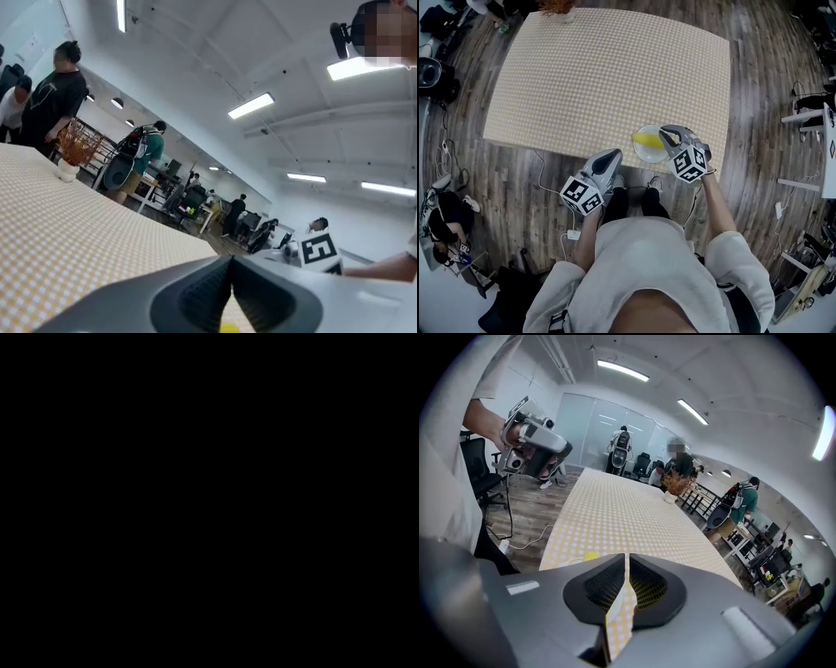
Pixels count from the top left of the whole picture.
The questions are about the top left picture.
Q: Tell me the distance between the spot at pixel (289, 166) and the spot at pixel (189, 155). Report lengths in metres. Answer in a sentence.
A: From the spot at pixel (289, 166) to the spot at pixel (189, 155) it is 4.222 metres.
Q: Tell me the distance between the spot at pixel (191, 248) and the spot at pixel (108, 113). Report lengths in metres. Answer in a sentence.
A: From the spot at pixel (191, 248) to the spot at pixel (108, 113) it is 7.117 metres.
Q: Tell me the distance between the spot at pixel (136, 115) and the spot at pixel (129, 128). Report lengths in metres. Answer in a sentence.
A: From the spot at pixel (136, 115) to the spot at pixel (129, 128) it is 0.679 metres.
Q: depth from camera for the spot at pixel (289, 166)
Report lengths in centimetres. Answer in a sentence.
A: The camera sees the spot at pixel (289, 166) at a depth of 411.5 centimetres.
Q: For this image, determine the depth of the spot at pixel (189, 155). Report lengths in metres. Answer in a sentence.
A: The spot at pixel (189, 155) sits 6.533 metres from the camera.
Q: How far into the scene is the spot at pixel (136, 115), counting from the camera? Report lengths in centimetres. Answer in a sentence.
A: The camera sees the spot at pixel (136, 115) at a depth of 579.6 centimetres.
